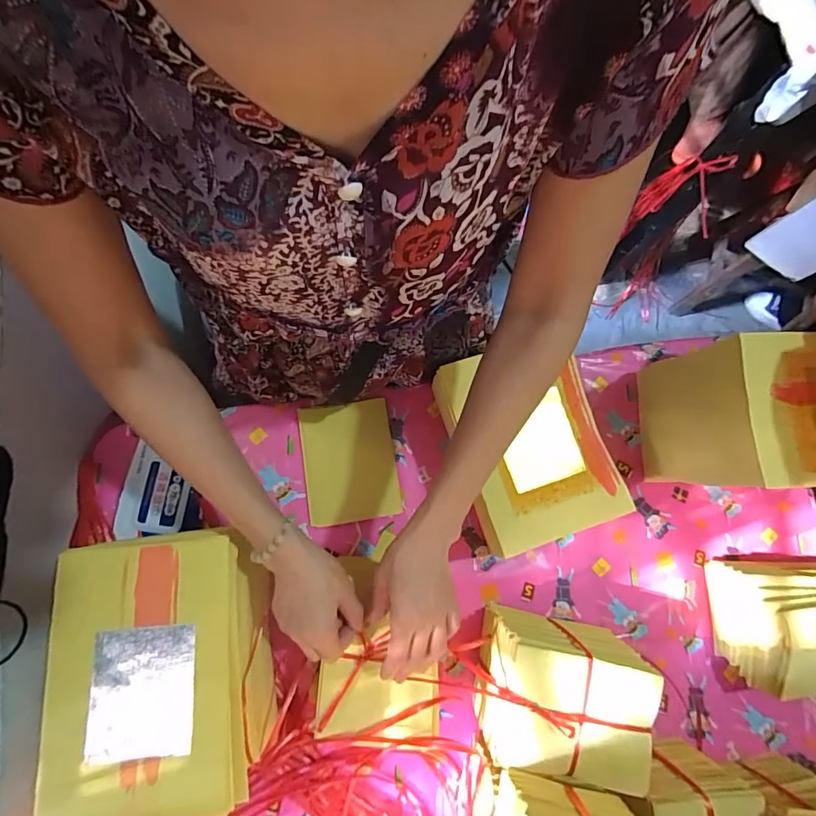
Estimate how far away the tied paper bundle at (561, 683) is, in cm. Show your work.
Edges: (480, 656), (662, 695)
True size ≈ 21.6 cm
Size in pixels = √((662 - 480)² + (695 - 656)²) = 186 px
Focal length ≈ 460 px
Depth = focal length · true size / size in pixels = 460 · 21.6 / 186 = 53.4 cm
